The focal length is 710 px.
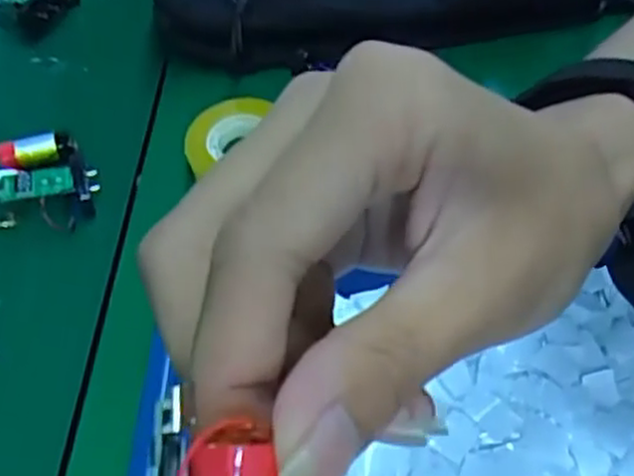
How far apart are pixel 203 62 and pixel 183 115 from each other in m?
0.035

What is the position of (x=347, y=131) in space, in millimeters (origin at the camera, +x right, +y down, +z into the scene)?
(6, -20, 132)

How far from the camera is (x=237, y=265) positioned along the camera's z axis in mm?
126

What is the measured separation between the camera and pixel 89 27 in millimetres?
495

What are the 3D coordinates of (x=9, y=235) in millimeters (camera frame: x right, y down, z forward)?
(-155, -3, 404)

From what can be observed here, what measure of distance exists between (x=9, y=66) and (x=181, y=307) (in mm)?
385

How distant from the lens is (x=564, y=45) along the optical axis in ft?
1.511

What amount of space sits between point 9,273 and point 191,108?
14.0 cm

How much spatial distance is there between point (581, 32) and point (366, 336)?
15.87 inches

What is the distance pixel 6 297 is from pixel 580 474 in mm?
282

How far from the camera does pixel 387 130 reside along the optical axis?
132 millimetres

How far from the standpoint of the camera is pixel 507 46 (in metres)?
0.455

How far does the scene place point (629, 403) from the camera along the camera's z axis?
295 mm

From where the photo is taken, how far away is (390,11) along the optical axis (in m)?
0.428

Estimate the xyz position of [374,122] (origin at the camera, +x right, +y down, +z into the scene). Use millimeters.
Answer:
(11, -22, 132)

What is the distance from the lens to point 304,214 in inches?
5.03

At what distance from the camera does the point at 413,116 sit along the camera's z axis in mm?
133

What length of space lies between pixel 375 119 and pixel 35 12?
1.329ft
